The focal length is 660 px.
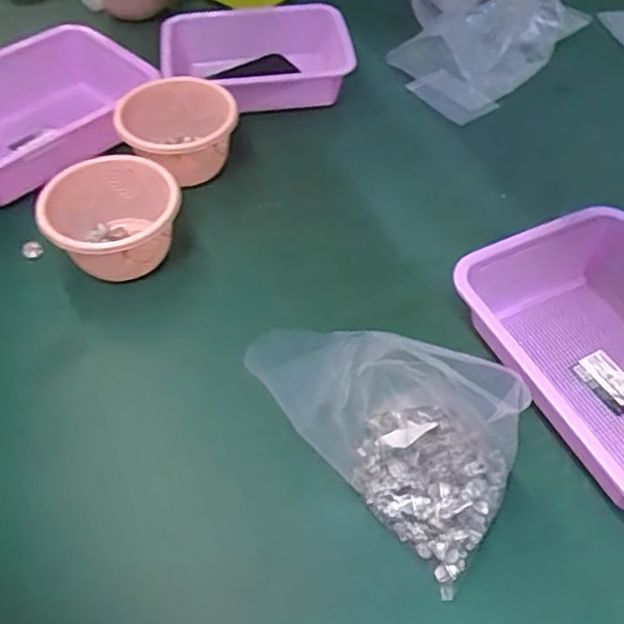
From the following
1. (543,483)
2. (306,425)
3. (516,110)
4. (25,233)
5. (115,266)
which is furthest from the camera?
(516,110)

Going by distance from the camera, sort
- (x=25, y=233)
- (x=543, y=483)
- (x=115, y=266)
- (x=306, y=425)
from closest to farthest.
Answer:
(x=306, y=425), (x=543, y=483), (x=115, y=266), (x=25, y=233)

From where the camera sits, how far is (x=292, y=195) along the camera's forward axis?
0.791 m

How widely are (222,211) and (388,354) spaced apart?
14.75 inches

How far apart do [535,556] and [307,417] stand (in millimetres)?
233

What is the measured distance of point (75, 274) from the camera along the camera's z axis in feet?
2.405

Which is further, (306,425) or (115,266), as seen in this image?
(115,266)

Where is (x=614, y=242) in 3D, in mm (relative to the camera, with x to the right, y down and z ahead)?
(328, -75, 713)

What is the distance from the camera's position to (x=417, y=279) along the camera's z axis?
75.4cm

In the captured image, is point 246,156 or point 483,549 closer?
point 483,549

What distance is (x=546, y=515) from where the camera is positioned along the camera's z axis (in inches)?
22.79

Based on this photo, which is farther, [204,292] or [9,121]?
[9,121]

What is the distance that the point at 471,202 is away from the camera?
0.825 meters

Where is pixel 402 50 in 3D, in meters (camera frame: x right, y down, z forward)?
(0.137, -0.396, 0.993)

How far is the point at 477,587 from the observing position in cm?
54.4

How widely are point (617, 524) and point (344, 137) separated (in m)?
0.565

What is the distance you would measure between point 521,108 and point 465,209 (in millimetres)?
241

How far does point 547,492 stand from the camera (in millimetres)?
589

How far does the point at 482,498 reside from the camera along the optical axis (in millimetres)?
562

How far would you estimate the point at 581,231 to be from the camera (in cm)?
70.8

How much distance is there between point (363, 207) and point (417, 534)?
0.398m

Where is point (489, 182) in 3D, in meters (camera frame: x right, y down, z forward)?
(0.229, -0.168, 0.850)

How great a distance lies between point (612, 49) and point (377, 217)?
486 mm
